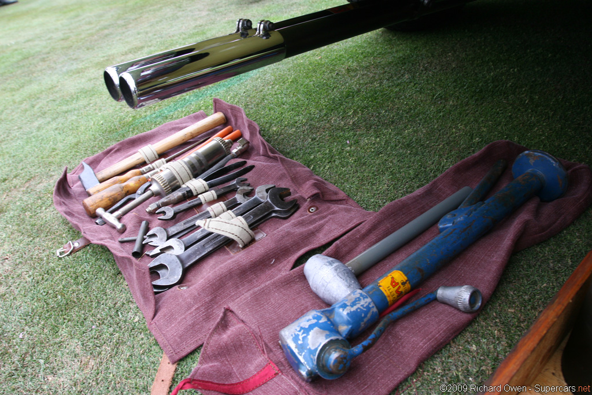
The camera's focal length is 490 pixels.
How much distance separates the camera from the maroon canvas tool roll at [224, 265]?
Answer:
about 79.0 cm
